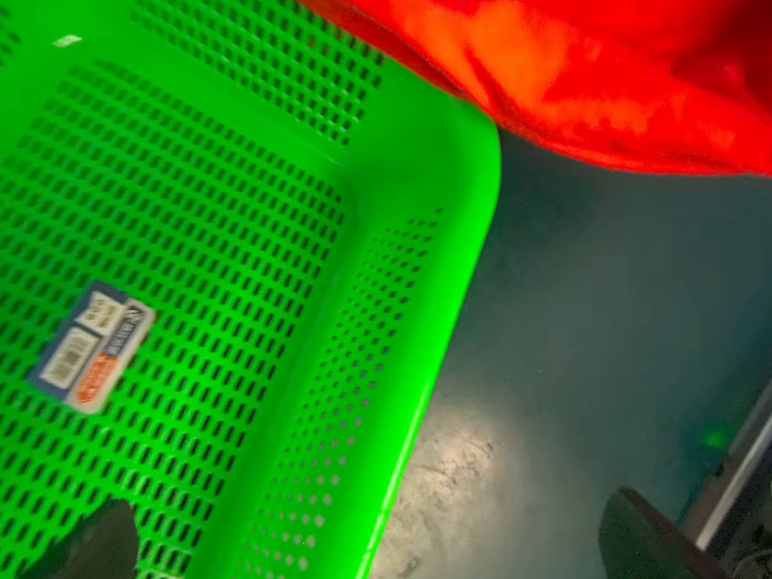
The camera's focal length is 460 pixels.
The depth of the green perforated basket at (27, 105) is 9.5 inches.
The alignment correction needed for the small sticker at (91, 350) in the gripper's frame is 5.3 inches to the left and 2.7 inches down.
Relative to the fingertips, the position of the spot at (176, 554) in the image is lower.
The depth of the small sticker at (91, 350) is 9.0 inches.
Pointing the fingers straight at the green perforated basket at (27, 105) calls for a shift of 6.9 inches to the left and 1.3 inches up.
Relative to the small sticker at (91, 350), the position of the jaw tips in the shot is lower.
